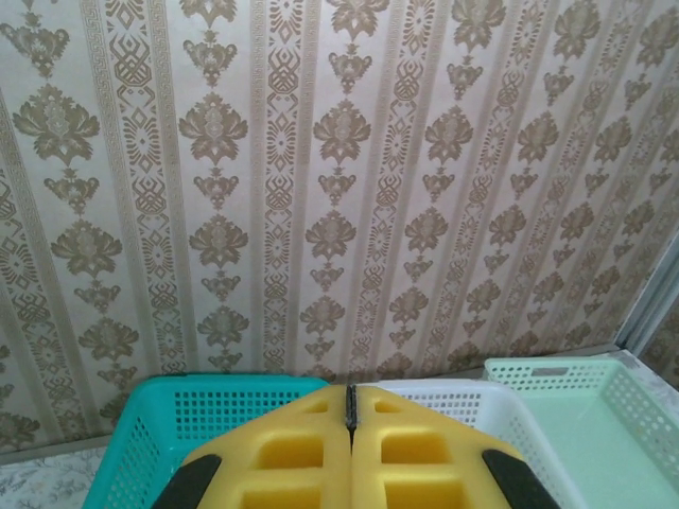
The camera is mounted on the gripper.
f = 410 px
Q: How much is the distance from the patterned wall at (340, 159) to the point at (464, 188)?
A: 18.8 cm
B: 32.3 cm
C: 6.4 cm
D: 11.0 cm
A: A
Q: If you stretched a string from the point at (37, 405) straight to the point at (166, 427), how long would it be?
A: 8.1 cm
B: 17.1 cm
C: 35.8 cm
A: B
Q: Checking: how far is the point at (334, 400) from my camera right now?
A: 4.0 cm
B: 8.3 cm
A: B
